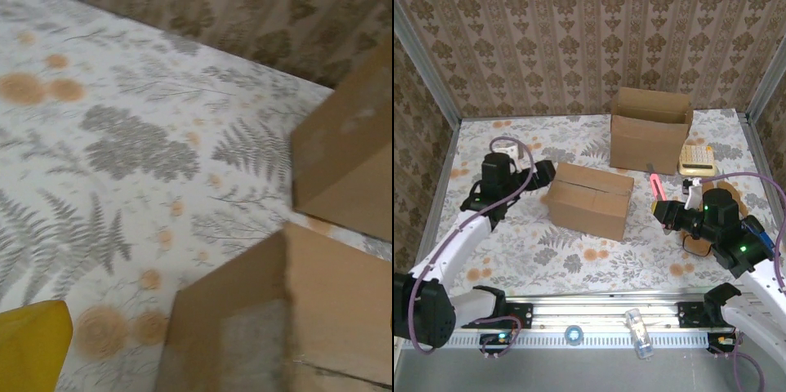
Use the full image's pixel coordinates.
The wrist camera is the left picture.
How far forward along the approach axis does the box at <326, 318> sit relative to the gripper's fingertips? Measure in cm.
Roughly 3.8cm ahead of the tips.
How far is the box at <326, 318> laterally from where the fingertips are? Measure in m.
It comes to 0.046m right.
